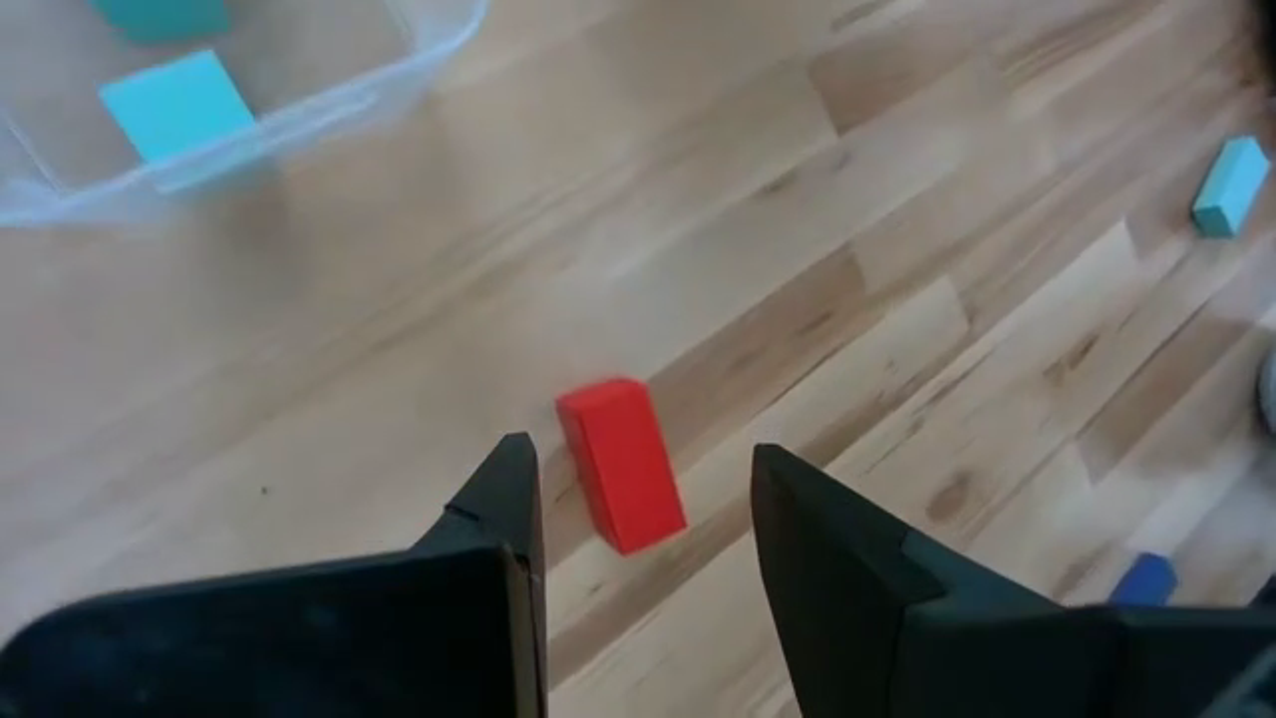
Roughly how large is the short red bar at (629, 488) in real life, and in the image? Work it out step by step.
True size ≈ 6.6 cm
Opposite edges: (597, 383), (648, 547)
Size in pixels = √((648 - 597)² + (547 - 383)²) = 172 px
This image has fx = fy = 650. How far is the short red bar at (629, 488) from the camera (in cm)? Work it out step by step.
Depth = focal length × true size / size in pixels = 650 × 6.6 / 172 = 24.9 cm
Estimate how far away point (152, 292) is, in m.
0.21
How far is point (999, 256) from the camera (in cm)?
35.2
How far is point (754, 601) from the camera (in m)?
0.30
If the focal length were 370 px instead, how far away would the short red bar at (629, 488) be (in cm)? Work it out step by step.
Depth = focal length × true size / size in pixels = 370 × 6.6 / 172 = 14.2 cm
